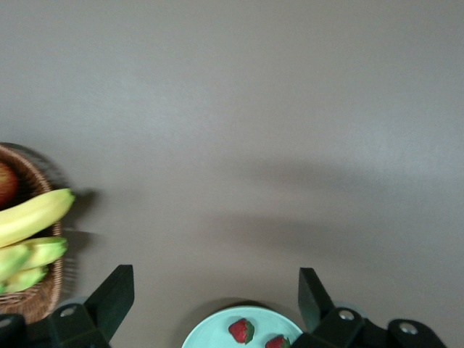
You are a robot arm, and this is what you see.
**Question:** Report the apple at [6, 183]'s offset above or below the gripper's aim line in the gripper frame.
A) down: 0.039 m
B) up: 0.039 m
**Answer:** B) up: 0.039 m

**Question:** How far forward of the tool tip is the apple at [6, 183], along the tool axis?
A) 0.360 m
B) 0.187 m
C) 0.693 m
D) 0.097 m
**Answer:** B) 0.187 m

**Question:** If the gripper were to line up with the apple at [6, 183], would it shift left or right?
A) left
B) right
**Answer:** A) left

